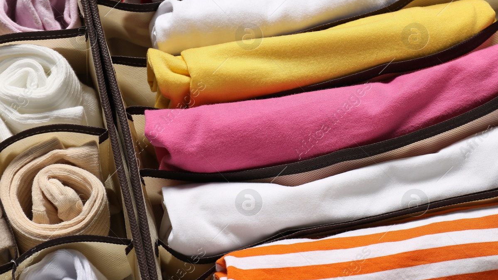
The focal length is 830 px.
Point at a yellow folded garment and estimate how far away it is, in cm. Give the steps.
Location: (310, 54)
Opposite edges: (153, 86), (493, 17)
Apparent span = sqrt((493 - 153)^2 + (86 - 17)^2) = 347 px
Physical span ≈ 26.0 cm
Depth = focal length * physical span / apparent span = 830 * 26.0 / 347 = 62.2 cm
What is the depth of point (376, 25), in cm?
62.6
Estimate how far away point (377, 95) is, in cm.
60.6
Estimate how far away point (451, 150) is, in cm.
60.9
